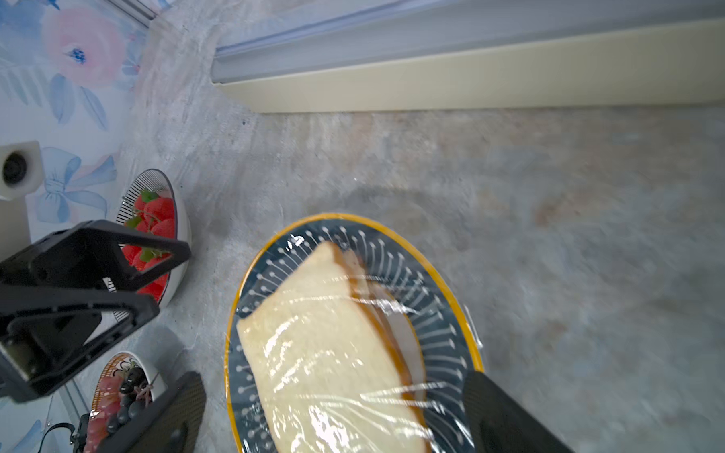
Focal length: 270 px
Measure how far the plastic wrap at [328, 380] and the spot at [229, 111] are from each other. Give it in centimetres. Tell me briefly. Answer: Best guess: 32.9 centimeters.
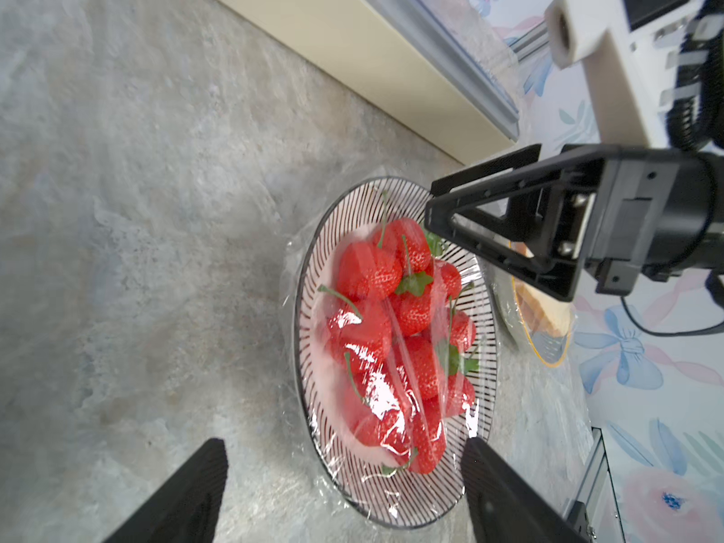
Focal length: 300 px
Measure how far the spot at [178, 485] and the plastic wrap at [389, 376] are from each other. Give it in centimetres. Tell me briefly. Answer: Best guess: 11.9 centimeters.
